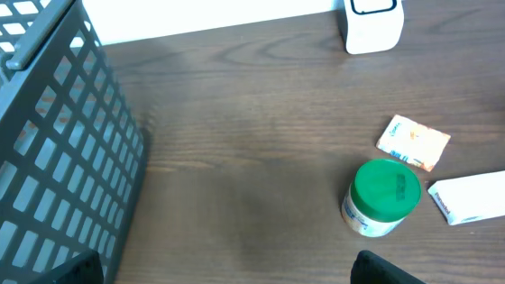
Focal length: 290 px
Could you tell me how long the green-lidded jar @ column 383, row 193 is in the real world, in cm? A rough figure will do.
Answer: 9 centimetres
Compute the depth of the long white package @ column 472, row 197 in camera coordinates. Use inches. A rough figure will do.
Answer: 14 inches
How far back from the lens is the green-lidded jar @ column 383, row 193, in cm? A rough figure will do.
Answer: 31 centimetres
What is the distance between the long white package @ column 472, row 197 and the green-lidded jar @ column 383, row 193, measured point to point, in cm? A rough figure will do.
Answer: 13 centimetres
